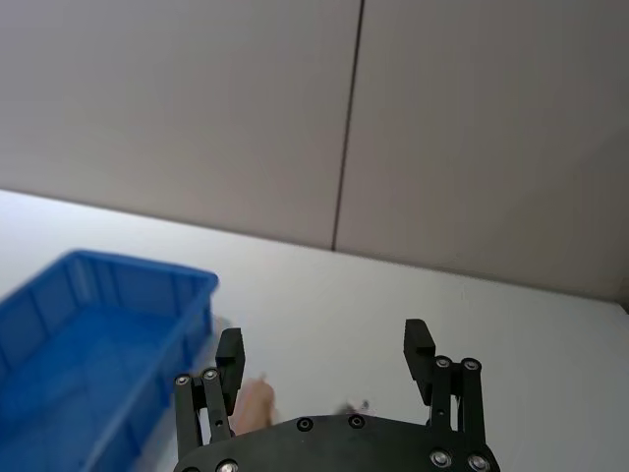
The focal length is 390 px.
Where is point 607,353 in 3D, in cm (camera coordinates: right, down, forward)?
(34.7, 13.7, 44.9)

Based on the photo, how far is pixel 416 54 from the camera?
1.500 feet

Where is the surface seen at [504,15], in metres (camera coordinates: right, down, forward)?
(0.210, -0.241, 0.418)

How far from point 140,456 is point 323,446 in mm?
285

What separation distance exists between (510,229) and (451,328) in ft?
0.550

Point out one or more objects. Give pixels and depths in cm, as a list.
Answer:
- box (89, 325): 43.0 cm
- pig (255, 402): 31.4 cm

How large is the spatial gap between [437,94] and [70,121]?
561mm

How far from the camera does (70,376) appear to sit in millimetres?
374

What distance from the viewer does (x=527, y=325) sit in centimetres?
48.3

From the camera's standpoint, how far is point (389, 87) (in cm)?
48.1

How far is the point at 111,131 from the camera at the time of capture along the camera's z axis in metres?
0.607

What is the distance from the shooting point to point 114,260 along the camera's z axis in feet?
1.404

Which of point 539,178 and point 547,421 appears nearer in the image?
point 547,421

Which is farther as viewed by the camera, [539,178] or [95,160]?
[95,160]

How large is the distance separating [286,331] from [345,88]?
312 mm

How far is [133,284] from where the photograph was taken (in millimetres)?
436

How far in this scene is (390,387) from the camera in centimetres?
39.3

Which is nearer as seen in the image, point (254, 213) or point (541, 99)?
point (541, 99)
